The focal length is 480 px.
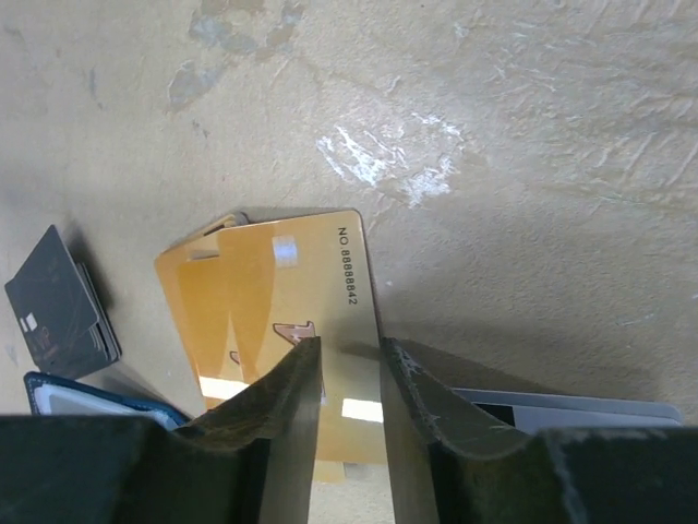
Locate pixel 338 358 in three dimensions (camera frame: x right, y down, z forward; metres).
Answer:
(-0.003, 0.033, 0.160)

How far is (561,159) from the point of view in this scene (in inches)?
4.37

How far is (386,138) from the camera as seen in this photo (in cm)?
13.5

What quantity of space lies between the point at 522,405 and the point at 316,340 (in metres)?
0.061

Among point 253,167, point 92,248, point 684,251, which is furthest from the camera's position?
point 92,248

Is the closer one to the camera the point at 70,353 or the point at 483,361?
the point at 483,361

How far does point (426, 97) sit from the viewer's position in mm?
126

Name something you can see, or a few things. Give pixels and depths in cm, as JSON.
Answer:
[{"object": "top gold card", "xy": [277, 284], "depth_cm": 16.4}]

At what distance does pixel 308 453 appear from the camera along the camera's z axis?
11.4 cm

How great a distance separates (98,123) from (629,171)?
8.28 inches

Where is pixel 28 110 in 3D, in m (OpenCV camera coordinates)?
(-0.165, -0.078, 0.245)

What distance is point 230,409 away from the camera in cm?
8.5

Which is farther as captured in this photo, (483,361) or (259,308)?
(259,308)

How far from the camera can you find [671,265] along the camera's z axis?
10.3cm

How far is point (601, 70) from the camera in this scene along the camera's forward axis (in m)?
0.103

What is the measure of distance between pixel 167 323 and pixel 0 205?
162 millimetres

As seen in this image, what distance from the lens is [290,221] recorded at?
157 millimetres

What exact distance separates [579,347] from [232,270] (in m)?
0.115
